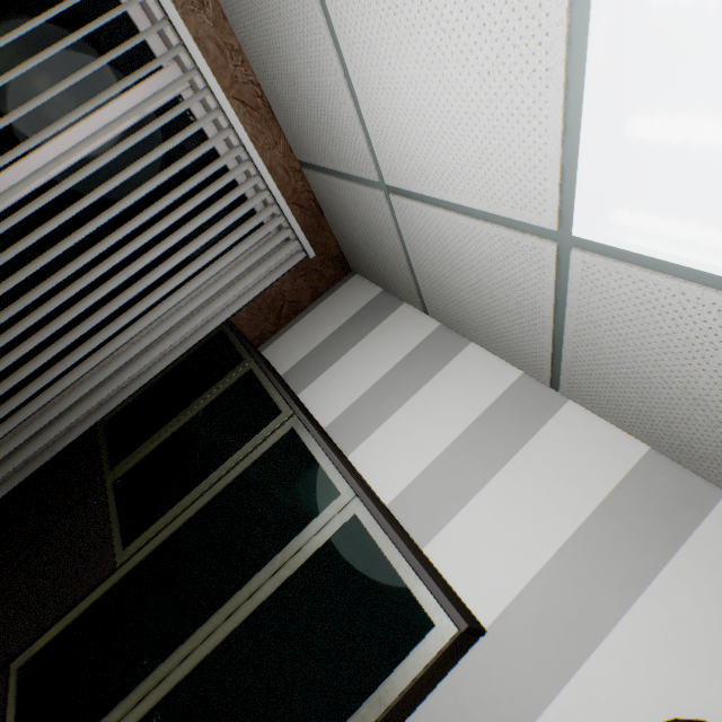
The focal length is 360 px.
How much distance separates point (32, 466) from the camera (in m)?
2.41

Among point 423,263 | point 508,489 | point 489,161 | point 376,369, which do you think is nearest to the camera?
point 489,161

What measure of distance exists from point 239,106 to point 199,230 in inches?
32.9

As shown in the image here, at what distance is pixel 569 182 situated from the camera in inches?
42.4

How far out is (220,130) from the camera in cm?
225

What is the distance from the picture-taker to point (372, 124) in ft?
5.22

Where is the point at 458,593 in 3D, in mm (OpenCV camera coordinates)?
(427, 1020, 1581)

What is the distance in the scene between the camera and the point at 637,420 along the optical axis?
1560mm

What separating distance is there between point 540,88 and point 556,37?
0.11 meters

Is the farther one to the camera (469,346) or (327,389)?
(327,389)

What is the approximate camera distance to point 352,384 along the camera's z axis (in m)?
2.50

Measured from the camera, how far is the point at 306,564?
134 cm

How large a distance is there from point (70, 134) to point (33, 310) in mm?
1076

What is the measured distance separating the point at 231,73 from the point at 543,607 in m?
3.11

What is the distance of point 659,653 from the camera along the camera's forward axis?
1.27 m

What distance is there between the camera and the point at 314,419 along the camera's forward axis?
7.30ft

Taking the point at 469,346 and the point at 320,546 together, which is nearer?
the point at 320,546

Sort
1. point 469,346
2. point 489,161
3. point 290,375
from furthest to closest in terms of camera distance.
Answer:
1. point 290,375
2. point 469,346
3. point 489,161

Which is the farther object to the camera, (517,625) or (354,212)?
(354,212)

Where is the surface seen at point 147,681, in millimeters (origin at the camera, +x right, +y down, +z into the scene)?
(-768, 1153, 1297)

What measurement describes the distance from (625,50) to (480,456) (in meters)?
1.62

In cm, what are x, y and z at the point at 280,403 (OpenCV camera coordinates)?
(-42, 22, 186)

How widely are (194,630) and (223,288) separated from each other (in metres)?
2.16
